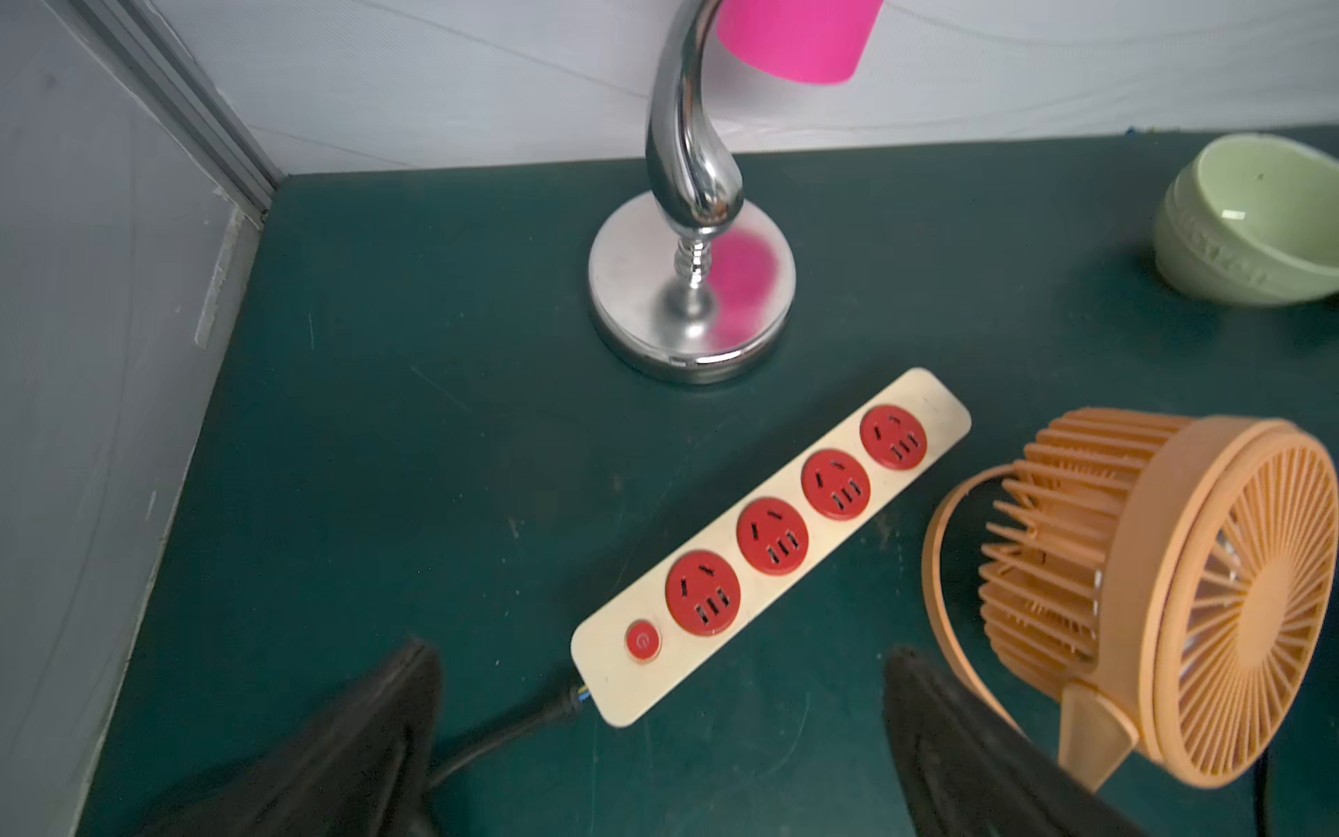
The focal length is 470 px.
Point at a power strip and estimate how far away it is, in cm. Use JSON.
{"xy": [667, 623], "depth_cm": 22.0}
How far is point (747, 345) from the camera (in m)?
0.298
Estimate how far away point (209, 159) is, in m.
0.345
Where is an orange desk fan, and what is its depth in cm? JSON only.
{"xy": [1160, 577], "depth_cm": 15.1}
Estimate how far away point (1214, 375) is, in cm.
31.0
